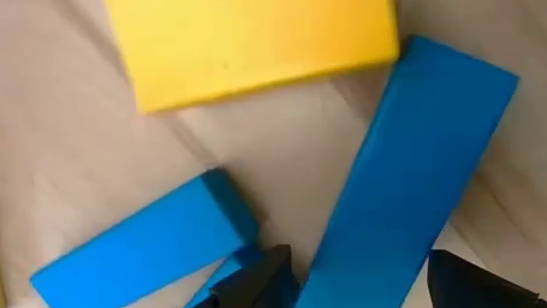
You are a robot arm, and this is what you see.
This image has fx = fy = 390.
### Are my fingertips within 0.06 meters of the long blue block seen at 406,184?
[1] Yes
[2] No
[1] Yes

